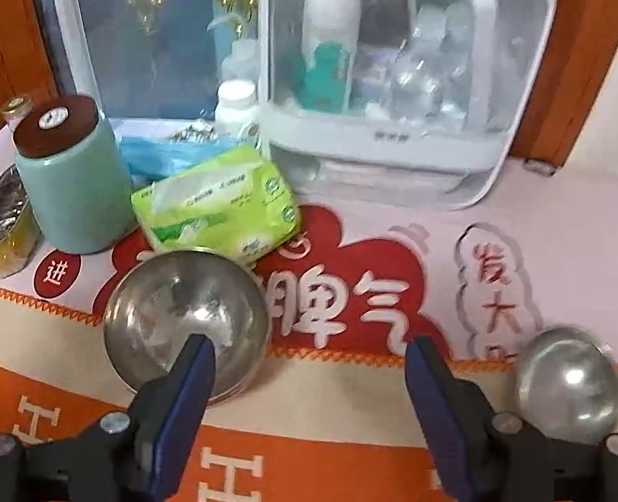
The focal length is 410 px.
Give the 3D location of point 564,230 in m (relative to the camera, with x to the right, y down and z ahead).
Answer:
(0.317, -0.022, 0.436)

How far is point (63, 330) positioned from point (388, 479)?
0.306 meters

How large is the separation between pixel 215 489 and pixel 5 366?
226 mm

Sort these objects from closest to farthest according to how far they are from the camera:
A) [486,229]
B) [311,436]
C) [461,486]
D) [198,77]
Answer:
[461,486]
[311,436]
[486,229]
[198,77]

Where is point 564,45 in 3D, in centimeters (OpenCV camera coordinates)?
(31.7, -25.1, 38.4)

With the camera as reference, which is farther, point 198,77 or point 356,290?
point 198,77

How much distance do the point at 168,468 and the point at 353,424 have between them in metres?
0.245

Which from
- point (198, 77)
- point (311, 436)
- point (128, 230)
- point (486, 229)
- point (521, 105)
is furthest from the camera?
point (198, 77)

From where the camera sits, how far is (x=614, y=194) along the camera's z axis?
49.1 cm

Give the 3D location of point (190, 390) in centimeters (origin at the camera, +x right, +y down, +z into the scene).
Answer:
(-3.0, 3.5, 9.6)

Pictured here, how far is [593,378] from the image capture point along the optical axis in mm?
269

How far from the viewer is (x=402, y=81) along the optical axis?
1.157ft

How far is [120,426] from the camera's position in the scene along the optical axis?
7.5 centimetres

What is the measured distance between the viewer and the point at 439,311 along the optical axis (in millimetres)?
362

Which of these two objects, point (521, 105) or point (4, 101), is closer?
point (521, 105)

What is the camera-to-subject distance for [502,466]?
6.8 cm

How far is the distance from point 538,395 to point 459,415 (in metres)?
0.254

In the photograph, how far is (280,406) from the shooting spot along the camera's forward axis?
0.301m

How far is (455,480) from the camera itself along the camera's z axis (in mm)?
73

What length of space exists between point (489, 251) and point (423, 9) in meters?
0.255

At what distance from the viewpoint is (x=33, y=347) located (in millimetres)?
309

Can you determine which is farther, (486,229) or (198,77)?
(198,77)

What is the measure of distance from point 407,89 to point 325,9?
0.107 meters
